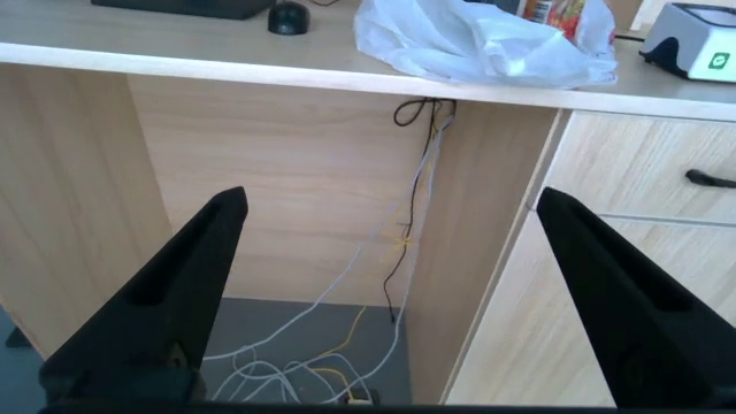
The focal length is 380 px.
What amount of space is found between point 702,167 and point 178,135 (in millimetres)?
977

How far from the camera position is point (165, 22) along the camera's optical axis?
1.599ft

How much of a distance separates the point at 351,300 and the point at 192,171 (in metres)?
0.647

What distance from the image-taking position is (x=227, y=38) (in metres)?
0.439

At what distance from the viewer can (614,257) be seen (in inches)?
3.89

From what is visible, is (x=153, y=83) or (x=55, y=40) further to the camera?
(x=153, y=83)

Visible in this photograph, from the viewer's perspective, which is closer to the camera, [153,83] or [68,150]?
[68,150]

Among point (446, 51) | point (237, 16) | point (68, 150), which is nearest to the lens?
point (446, 51)

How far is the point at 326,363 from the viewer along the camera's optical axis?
1124 millimetres

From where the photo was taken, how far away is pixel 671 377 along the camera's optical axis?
7.3 cm

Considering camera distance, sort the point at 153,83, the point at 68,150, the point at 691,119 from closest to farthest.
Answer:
the point at 691,119, the point at 68,150, the point at 153,83

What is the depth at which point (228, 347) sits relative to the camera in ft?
3.751

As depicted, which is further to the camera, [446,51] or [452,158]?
[452,158]

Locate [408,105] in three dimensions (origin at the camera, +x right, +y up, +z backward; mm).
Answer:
(105, 252, -858)

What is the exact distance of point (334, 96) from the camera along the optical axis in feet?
2.764

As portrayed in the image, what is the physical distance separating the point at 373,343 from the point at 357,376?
0.365 ft

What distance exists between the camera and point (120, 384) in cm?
6.4

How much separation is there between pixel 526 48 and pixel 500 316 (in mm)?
433

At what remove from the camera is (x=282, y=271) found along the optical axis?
3.947 feet

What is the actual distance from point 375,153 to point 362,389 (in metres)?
0.675

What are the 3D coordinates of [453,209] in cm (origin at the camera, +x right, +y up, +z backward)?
(18.7, 1.1, -77.4)

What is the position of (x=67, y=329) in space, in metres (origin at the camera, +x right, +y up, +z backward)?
(-0.588, -0.227, -0.748)

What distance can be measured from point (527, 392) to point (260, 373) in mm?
722
